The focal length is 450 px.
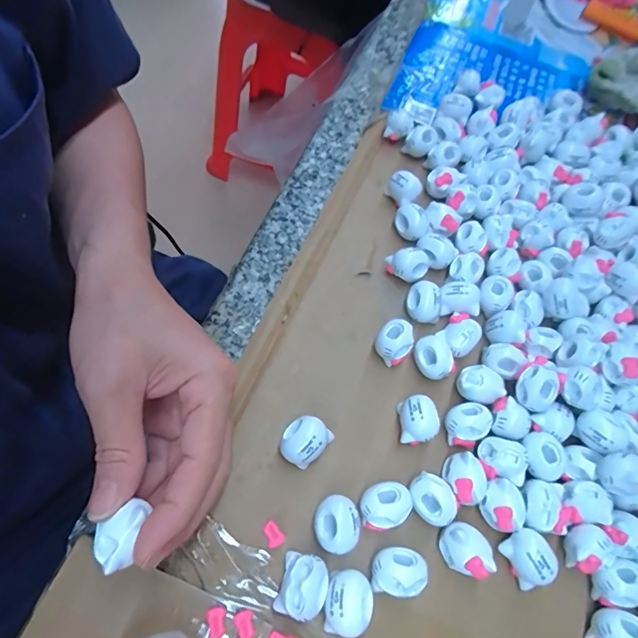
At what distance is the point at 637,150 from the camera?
1.172ft

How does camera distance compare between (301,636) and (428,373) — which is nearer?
(301,636)

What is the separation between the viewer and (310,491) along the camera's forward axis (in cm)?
23.3

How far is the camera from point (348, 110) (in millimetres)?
374

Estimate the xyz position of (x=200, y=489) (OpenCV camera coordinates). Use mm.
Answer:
(-48, 69, 180)

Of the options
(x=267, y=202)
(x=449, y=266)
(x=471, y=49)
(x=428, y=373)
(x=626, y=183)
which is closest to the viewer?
(x=428, y=373)

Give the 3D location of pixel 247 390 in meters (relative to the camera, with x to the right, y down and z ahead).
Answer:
(-0.041, 0.041, 0.253)

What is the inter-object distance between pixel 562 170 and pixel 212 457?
0.32 m

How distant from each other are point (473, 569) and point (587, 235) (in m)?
0.23

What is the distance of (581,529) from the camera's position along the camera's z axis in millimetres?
230

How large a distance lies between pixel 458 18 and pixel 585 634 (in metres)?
0.51

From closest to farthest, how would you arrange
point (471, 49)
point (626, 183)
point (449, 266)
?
point (449, 266) → point (626, 183) → point (471, 49)

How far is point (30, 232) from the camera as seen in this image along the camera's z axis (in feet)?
0.75

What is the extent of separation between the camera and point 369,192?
33.0 cm

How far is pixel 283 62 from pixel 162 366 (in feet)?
3.94

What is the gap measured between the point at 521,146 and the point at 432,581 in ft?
1.01

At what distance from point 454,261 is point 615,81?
0.23 metres

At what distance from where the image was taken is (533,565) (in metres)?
0.22

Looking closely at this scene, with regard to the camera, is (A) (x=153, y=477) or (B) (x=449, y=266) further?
(B) (x=449, y=266)

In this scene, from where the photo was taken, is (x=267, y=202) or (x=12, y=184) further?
(x=267, y=202)

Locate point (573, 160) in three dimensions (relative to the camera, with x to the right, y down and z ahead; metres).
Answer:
(0.194, -0.121, 0.339)

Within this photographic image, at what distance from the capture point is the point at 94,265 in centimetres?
21.0

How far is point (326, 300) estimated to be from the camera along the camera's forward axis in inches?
11.23
